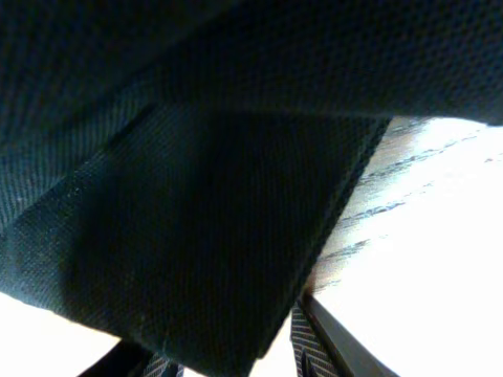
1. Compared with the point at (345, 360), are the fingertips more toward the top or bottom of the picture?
The fingertips are nearer the top of the picture than the point at (345, 360).
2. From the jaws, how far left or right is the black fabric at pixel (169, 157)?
It comes to 1.4 cm left.
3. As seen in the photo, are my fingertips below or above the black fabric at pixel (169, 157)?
The fingertips appear below the black fabric at pixel (169, 157) in the photo.
